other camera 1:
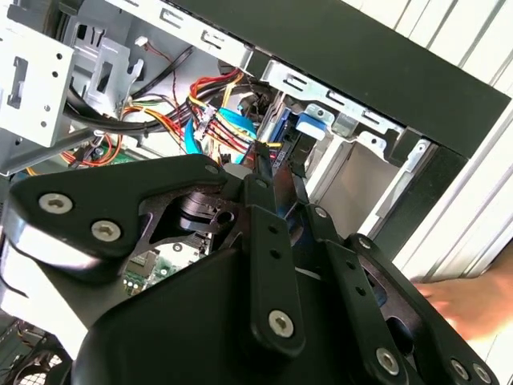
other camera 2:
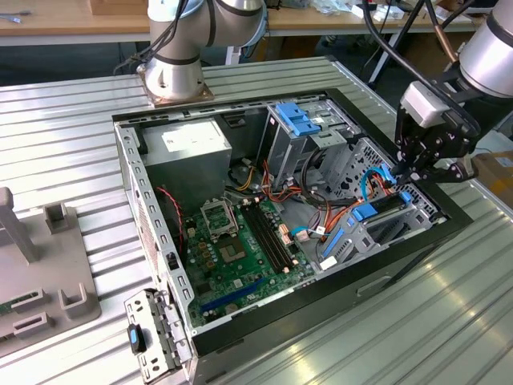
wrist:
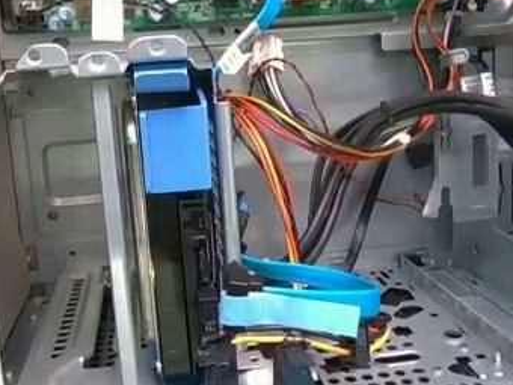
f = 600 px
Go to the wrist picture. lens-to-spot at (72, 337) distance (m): 0.261
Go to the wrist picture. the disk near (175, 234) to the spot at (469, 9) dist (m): 0.233
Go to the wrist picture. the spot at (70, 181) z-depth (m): 0.341
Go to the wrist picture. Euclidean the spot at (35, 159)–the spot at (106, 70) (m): 0.178
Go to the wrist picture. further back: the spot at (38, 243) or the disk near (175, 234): spot at (38, 243)
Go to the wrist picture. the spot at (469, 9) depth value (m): 0.336
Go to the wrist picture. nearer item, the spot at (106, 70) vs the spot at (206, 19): spot at (106, 70)
